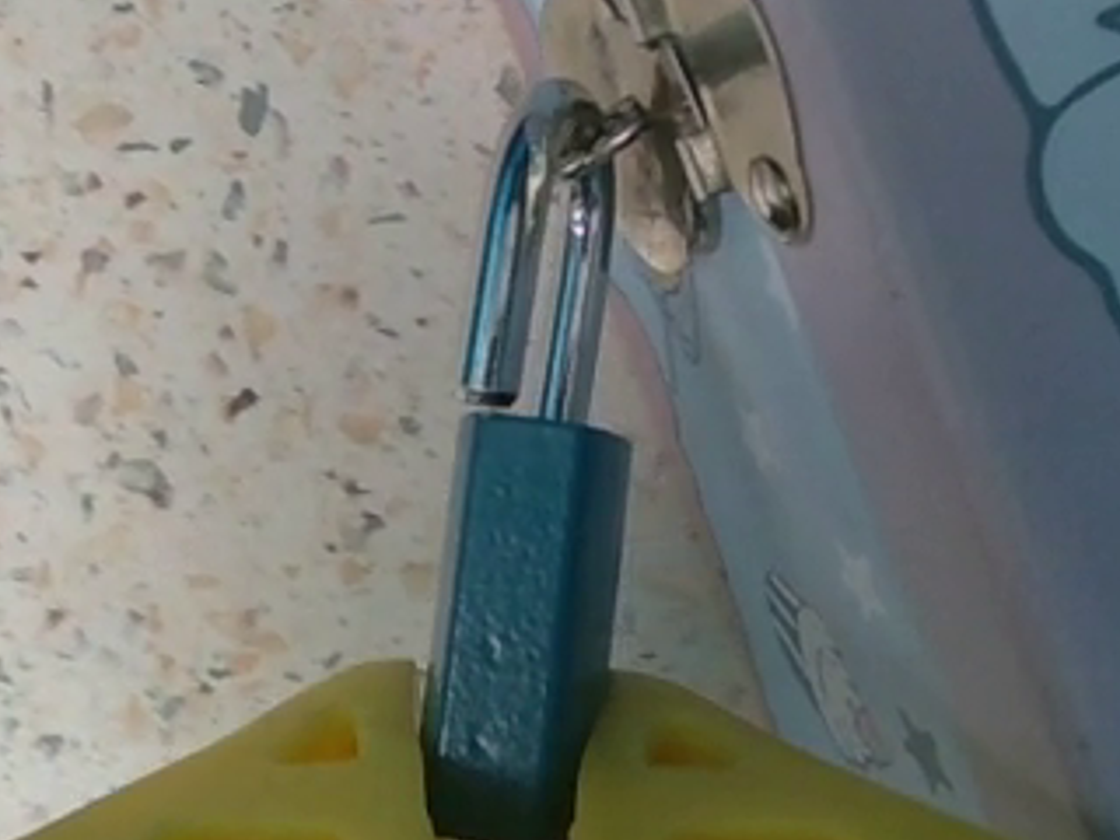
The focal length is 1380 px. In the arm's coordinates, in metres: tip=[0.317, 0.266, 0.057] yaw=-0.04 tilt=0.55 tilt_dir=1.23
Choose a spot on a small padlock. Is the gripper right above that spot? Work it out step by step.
Small padlock: at (526, 603)
Spot straight below the gripper: (424, 619)
Error right in the picture ≈ -0.001 m
Error up in the picture ≈ 0.013 m
Picture right, in the arm's axes = (cos(yaw), sin(yaw)) = (cos(-0.04), sin(-0.04)) = (0.999, -0.040)
Picture up, in the arm's axes = (-sin(yaw), cos(yaw)) = (0.040, 0.999)
Move = error right × picture right + error up × picture up = -0.001 × (0.999, -0.040) + 0.013 × (0.040, 0.999) = (0.000, 0.013) m
Target = tip + move = (0.317, 0.266) + (0.000, 0.013) = (0.317, 0.279) m
Length of the move = √(0.000² + 0.013²) = 0.013 m
Lined up (within 0.02 m)? 0.013 < 0.02, so yes
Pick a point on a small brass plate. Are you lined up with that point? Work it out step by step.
Small brass plate: at (694, 96)
Spot straight below the gripper: (424, 619)
Error right in the picture ≈ 0.013 m
Error up in the picture ≈ 0.045 m
Picture right, in the arm's axes = (cos(yaw), sin(yaw)) = (cos(-0.04), sin(-0.04)) = (0.999, -0.040)
Picture up, in the arm's axes = (-sin(yaw), cos(yaw)) = (0.040, 0.999)
Move = error right × picture right + error up × picture up = 0.013 × (0.999, -0.040) + 0.045 × (0.040, 0.999) = (0.015, 0.044) m
Target = tip + move = (0.317, 0.266) + (0.015, 0.044) = (0.332, 0.310) m
Length of the move = √(0.015² + 0.044²) = 0.046 m
Lined up (within 0.02 m)? 0.046 ≥ 0.02, so no
